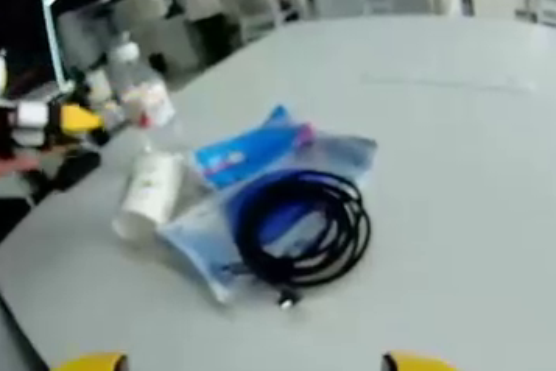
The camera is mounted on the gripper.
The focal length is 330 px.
Query: If the camera were level and pointing due south, would the bottle at (140, 86) be toward the east or west?
Options: east | west
Result: east
Query: Suppose the white paper cup and a cup placed at the exact middle of the image trade positions. Which way does the white paper cup travel, left or right?
Options: right | left
Result: right
Query: If the photo were a map with north at the top, would the white paper cup be south of the bottle at (140, 86)?
Options: yes | no
Result: yes
